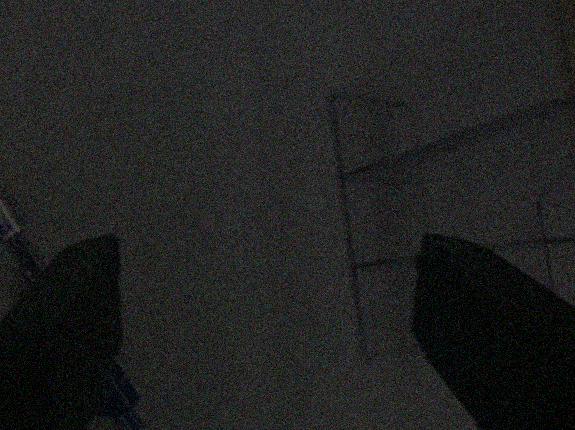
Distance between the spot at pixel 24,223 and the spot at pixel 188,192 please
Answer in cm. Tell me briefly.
~6.3 centimeters
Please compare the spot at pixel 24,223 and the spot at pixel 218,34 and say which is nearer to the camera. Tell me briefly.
Pretty sure it's the spot at pixel 24,223.
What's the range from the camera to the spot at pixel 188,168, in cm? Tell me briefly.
Close to 19.7 centimeters.
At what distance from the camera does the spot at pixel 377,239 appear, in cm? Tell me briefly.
About 22.5 centimeters from the camera.
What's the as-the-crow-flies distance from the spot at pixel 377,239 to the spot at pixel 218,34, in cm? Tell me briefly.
That's roughly 11.0 centimeters.
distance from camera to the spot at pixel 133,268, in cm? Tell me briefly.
It's 17.6 centimeters away.
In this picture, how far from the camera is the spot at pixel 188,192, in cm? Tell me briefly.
I'd say 19.5 centimeters.
